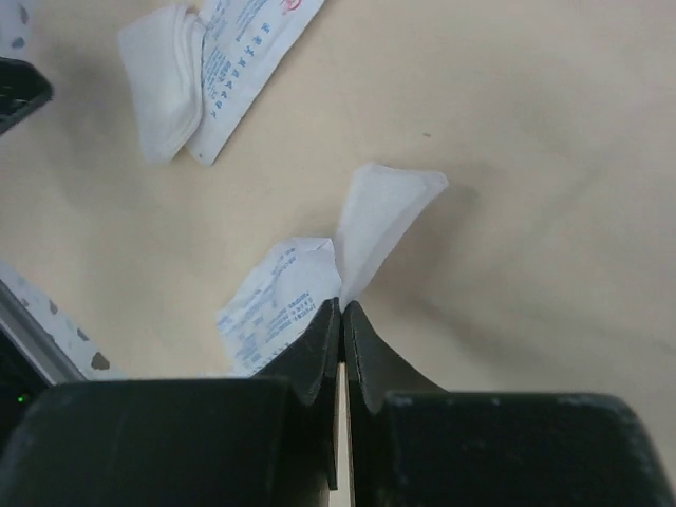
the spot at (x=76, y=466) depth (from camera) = 30 mm.
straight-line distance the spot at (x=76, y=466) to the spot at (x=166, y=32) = 217 mm.
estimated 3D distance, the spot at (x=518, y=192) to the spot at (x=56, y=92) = 285 mm.
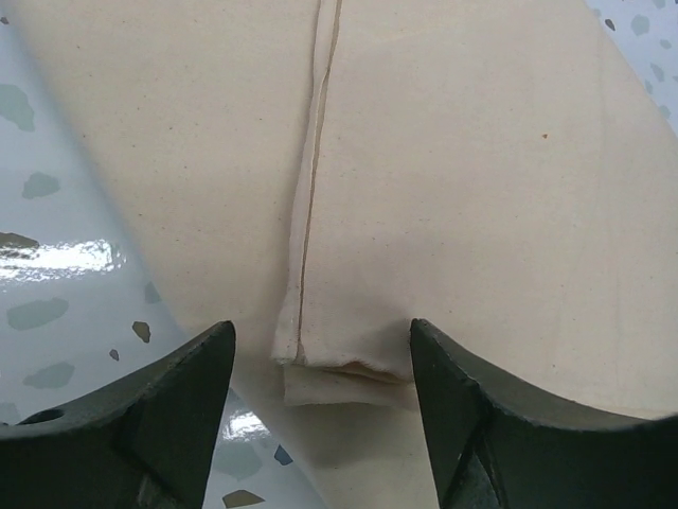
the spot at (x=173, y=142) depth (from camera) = 177 mm.
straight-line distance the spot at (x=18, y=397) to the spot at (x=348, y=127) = 176 mm.
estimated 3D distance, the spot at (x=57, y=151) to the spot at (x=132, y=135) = 31 mm.
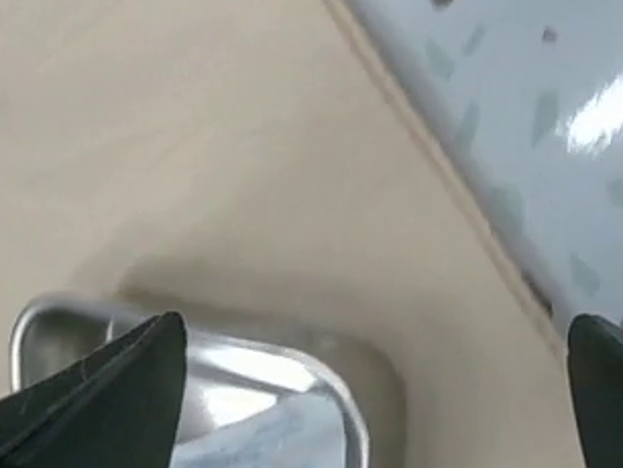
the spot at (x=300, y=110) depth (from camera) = 284 mm.
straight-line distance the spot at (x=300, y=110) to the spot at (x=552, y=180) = 92 mm.
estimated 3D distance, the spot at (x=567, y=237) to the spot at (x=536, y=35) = 63 mm.
